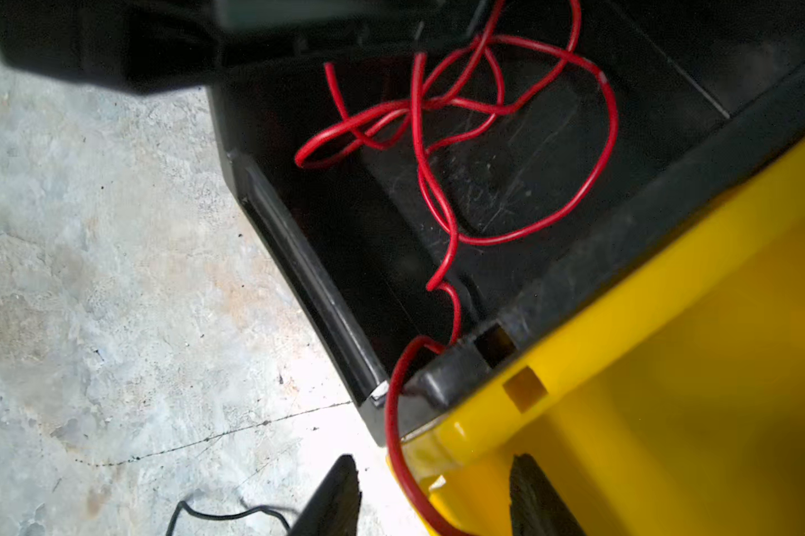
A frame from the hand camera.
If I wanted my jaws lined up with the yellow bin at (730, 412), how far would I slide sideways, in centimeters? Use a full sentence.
The side offset from the fingertips to the yellow bin at (730, 412) works out to 10.4 cm right.

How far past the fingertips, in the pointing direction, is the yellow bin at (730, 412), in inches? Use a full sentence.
The axial distance from the jaws to the yellow bin at (730, 412) is 1.2 in.

